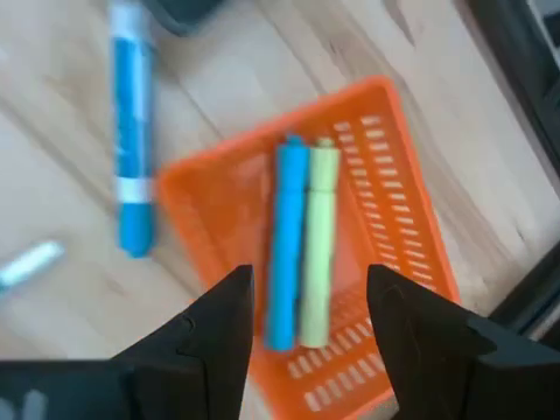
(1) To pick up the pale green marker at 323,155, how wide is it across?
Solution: About 1.6cm
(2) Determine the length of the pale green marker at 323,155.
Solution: About 11.9cm
